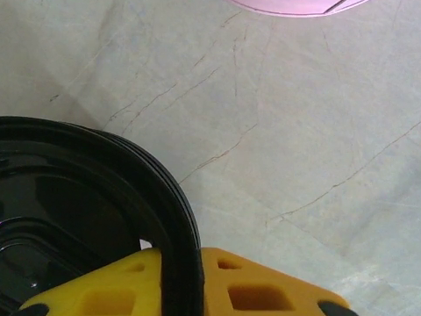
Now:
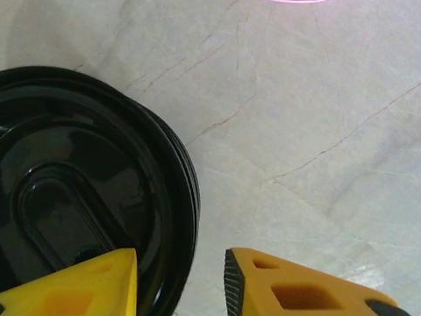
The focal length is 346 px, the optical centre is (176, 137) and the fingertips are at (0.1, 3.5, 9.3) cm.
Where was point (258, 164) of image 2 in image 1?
[263, 201]
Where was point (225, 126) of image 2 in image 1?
[225, 160]
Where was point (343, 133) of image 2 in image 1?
[358, 164]
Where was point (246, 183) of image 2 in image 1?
[251, 222]
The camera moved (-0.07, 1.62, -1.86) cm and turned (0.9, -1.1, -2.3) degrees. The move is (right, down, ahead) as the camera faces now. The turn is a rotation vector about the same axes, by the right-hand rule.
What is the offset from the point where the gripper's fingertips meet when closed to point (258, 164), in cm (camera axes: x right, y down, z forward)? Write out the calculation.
Same point in image 1: (263, 201)
Lens distortion: small
With the camera's turn undone = (263, 201) rotated by (-0.9, 1.1, 2.3) degrees = (268, 211)
Disparity in y = 211 − 164 = 47 px
Pixels from centre = 211 − 137 = 74 px
Depth = (focal length × move down − pixels from centre × move ahead) ÷ disparity = (346 × 1.62 − 74 × (-1.86)) ÷ 47 = (560.52 − (-137.64)) ÷ 47 = 698.16 ÷ 47 = 14.9 cm
Right of the camera = (x − centre x) × depth ÷ focal length = (258 − 176) × 14.9 ÷ 346 = 3.5 cm
Down from the camera = (y − centre y) × depth ÷ focal length = (164 − 137) × 14.9 ÷ 346 = 1.2 cm
Offset = (right, down, depth) − fingertips = (3.5, 1.2, 14.9) − (0.1, 3.5, 9.3) = (3.4, -2.3, 5.6) cm
Is that point where the fingertips would close? no
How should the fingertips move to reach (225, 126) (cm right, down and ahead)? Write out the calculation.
Same point in image 1: (225, 160)
Lens distortion: small
With the camera's turn undone = (225, 160) rotated by (-0.9, 1.1, 2.3) degrees = (231, 168)
Disparity in y = 168 − 126 = 42 px
Pixels from centre = 168 − 137 = 31 px
Depth = (focal length × move down − pixels from centre × move ahead) ÷ disparity = (346 × 1.62 − 31 × (-1.86)) ÷ 42 = (560.52 − (-57.66)) ÷ 42 = 618.18 ÷ 42 = 14.7 cm
Right of the camera = (x − centre x) × depth ÷ focal length = (225 − 176) × 14.7 ÷ 346 = 2.1 cm
Down from the camera = (y − centre y) × depth ÷ focal length = (126 − 137) × 14.7 ÷ 346 = -0.5 cm
Offset = (right, down, depth) − fingertips = (2.1, -0.5, 14.7) − (0.1, 3.5, 9.3) = (2.0, -4.0, 5.4) cm
Is that point where the fingertips would close? no
